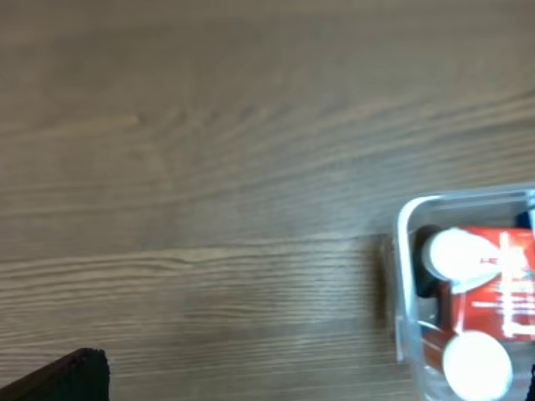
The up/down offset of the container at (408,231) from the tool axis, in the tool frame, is 0.059 m down.
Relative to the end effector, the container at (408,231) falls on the right.
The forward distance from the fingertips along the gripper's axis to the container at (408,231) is 0.179 m.
